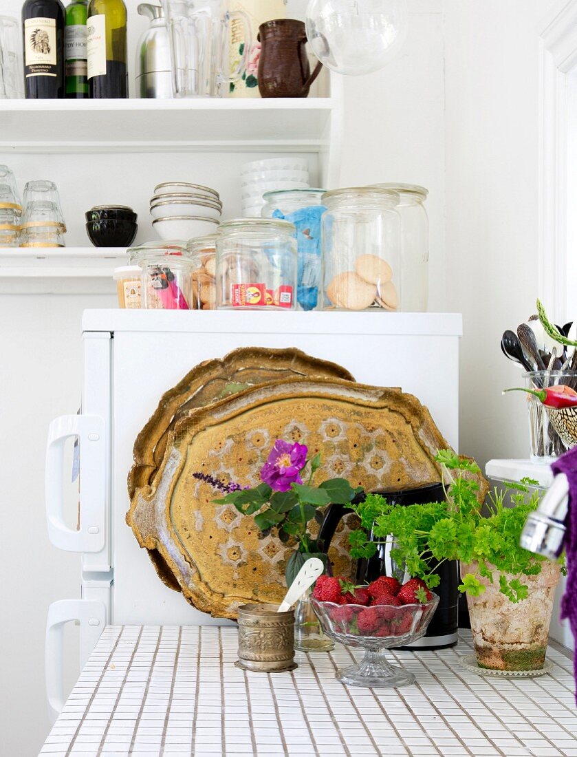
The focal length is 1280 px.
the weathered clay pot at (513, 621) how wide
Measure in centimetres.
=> 16.2
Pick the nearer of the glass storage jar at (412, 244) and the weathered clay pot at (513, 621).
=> weathered clay pot
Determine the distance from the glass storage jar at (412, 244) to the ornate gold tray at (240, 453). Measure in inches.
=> 21.5
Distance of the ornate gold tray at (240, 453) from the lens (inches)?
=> 76.7
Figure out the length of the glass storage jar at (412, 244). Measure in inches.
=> 8.8
